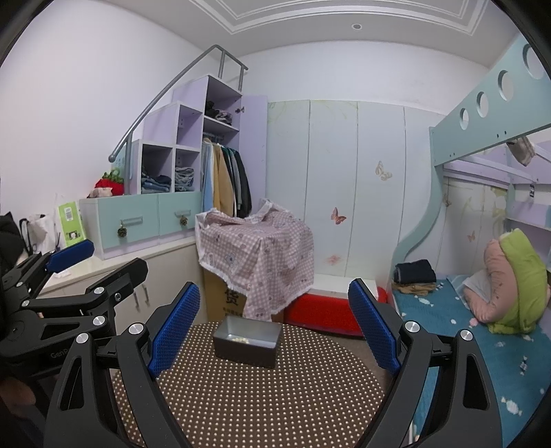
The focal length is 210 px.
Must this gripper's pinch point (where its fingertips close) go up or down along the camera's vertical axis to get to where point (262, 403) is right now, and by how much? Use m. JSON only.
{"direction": "down", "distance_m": 0.289}

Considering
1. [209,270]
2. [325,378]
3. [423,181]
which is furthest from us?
[423,181]

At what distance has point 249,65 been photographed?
1.71 metres

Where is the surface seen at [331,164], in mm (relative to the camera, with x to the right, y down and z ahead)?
(477, -512, 1599)

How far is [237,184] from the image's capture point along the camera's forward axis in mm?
1620

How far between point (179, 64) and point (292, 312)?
2273 mm

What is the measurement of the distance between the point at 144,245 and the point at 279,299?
83.9 centimetres

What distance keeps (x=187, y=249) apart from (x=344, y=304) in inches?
43.13

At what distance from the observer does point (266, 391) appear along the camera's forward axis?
0.33 m

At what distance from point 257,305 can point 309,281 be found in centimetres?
59.6

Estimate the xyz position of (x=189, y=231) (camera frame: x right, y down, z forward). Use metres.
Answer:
(-0.533, 0.017, 1.322)

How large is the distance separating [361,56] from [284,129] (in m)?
1.05

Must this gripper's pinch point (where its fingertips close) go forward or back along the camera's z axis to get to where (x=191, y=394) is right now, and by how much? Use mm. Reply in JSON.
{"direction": "forward", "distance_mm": 171}

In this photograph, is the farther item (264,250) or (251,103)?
(251,103)

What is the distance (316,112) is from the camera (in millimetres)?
1563

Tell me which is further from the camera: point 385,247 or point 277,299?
point 385,247

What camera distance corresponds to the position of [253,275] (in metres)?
1.10

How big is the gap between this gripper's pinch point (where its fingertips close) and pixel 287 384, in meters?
0.36

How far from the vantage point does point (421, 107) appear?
1210mm

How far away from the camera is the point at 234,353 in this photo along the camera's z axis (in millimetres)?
405

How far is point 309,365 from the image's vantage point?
0.41 m

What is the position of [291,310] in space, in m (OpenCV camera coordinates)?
(0.155, 0.613, 1.518)

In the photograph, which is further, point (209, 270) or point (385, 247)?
point (385, 247)

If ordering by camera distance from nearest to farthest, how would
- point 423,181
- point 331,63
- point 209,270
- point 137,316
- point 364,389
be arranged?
1. point 364,389
2. point 137,316
3. point 209,270
4. point 423,181
5. point 331,63

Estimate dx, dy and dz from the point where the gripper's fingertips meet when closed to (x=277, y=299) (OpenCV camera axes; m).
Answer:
(0.033, 0.380, 1.078)

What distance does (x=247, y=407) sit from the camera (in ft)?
0.94

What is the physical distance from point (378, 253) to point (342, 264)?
0.33 m
